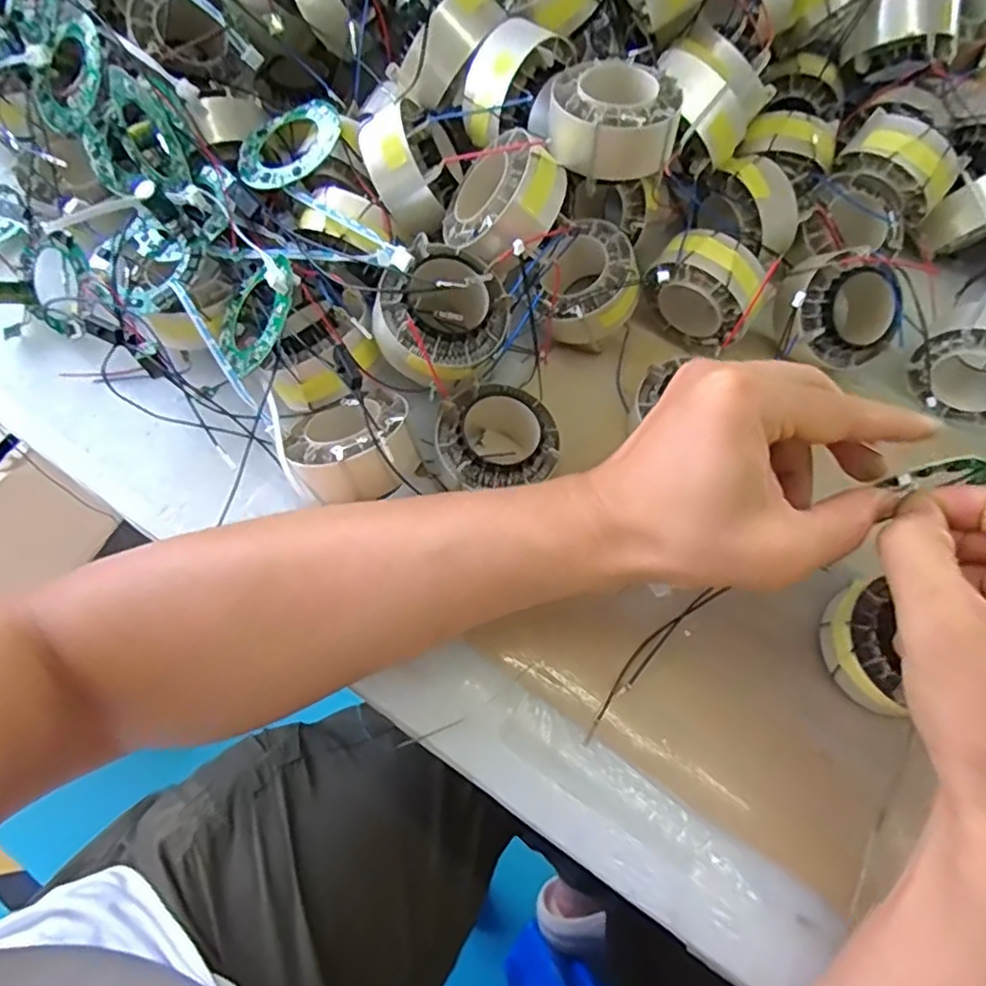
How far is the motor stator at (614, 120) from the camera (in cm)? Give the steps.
Endpoints: (548, 120), (680, 120)
True size ≈ 6.8 cm
Apparent size = 680 − 548 = 132 px
Focal length ≈ 650 px
Depth = focal length × true size ÷ apparent size = 650 × 6.8 ÷ 132 = 33.5 cm
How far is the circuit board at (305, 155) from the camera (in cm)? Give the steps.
Endpoints: (240, 179), (339, 113)
True size ≈ 6.9 cm
Apparent size = √((339 − 240)² + (179 − 113)²) = 119 px
Depth = focal length × true size ÷ apparent size = 650 × 6.9 ÷ 119 = 37.7 cm
